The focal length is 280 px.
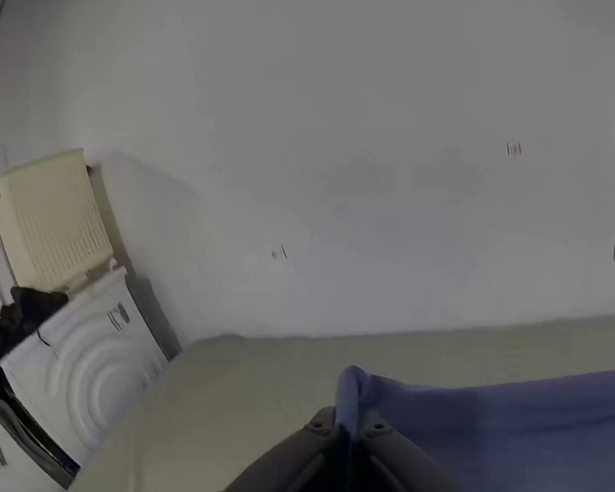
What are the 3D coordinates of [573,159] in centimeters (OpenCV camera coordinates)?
(61.5, -24.7, 45.7)

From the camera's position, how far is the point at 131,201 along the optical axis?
3.122 feet

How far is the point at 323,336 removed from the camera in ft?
2.733

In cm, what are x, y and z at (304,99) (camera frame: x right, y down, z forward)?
(-1.8, -36.4, 65.1)

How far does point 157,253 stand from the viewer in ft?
3.233

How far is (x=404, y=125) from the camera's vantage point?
0.594 meters

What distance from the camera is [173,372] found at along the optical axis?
2.610ft

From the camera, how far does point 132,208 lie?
0.961m

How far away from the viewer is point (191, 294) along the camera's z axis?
991 mm

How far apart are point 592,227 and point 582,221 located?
0.127 ft

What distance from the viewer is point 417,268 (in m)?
0.685

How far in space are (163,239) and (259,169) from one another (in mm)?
469

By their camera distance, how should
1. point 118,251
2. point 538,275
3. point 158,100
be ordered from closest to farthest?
point 538,275 → point 158,100 → point 118,251

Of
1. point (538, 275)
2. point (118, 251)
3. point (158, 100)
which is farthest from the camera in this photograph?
point (118, 251)

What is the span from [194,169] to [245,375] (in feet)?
2.027

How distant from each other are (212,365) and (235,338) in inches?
5.78

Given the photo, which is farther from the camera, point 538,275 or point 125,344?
point 125,344

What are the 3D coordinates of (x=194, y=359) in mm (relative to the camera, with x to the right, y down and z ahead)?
(-386, 356, 844)

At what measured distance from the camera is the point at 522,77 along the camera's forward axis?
1.486 ft

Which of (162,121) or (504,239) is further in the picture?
(162,121)

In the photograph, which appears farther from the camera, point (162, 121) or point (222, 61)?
point (162, 121)

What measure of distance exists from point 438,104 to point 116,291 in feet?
3.661

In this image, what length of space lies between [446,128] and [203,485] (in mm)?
907
